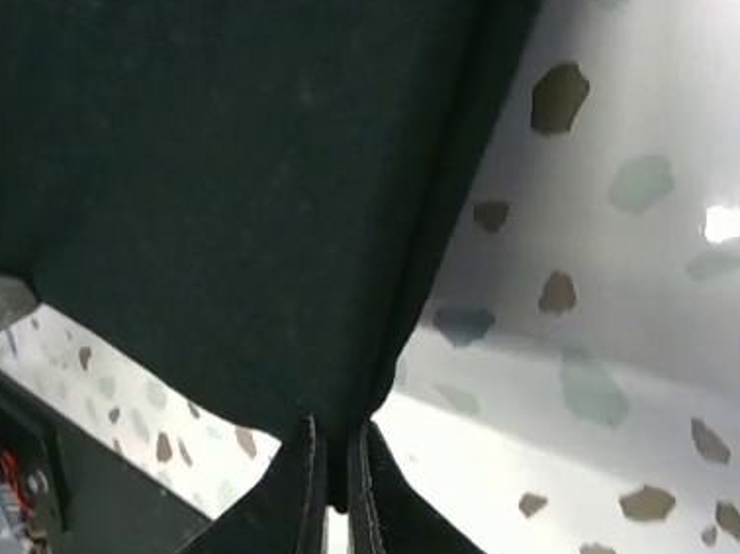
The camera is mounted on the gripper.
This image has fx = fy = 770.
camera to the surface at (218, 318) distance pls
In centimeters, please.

approximately 23.1 cm

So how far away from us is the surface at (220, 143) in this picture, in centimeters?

approximately 21.8 cm

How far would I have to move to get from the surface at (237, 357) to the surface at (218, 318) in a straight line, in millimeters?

approximately 14 mm

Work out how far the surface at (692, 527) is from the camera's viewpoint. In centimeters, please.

approximately 16.3 cm

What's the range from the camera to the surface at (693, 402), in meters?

approximately 0.157 m

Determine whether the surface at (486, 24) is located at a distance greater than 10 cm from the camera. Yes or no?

yes

